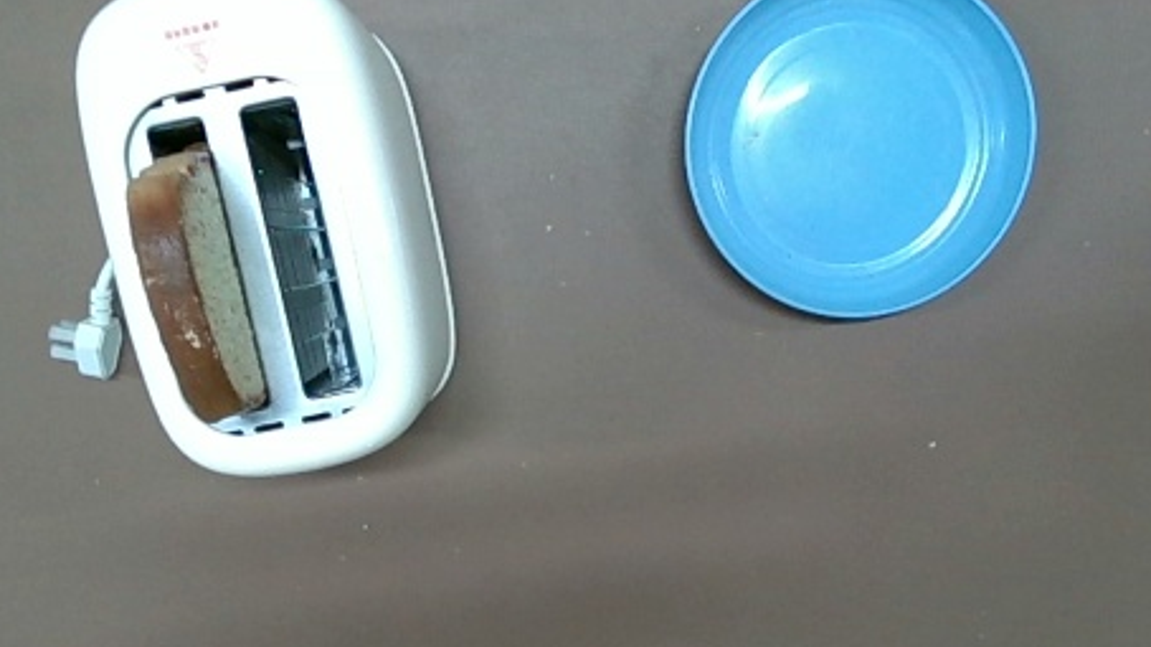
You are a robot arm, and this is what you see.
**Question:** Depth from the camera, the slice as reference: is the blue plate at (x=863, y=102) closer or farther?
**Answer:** farther

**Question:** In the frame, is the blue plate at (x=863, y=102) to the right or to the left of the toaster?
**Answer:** right

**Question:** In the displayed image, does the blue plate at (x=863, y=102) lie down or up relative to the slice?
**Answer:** up

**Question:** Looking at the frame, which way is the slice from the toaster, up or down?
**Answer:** down

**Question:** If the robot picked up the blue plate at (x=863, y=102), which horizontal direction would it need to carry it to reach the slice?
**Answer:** left

